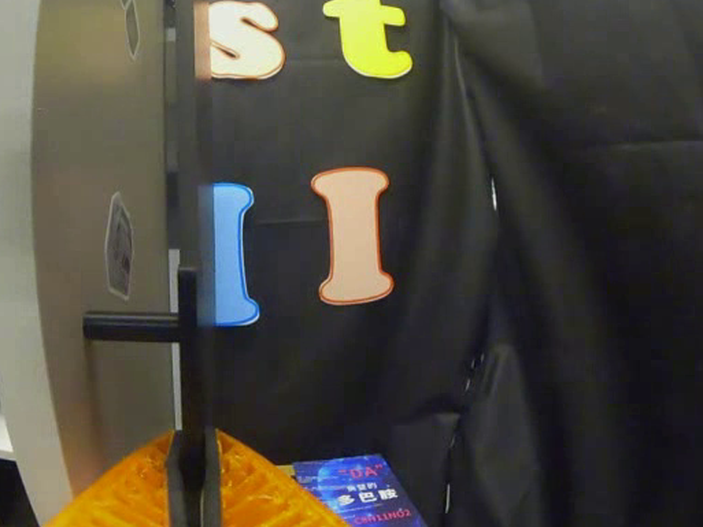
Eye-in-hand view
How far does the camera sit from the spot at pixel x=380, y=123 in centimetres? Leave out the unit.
95.2
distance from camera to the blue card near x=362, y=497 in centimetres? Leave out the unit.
63.2
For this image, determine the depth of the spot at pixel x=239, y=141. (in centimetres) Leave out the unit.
86.9
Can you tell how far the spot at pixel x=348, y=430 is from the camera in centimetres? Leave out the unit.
101.7
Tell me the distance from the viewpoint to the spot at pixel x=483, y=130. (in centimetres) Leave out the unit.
93.7
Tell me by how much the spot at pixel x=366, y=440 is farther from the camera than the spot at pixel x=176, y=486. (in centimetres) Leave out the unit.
93.8
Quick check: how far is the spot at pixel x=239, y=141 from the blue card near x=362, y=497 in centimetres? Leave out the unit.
80.2
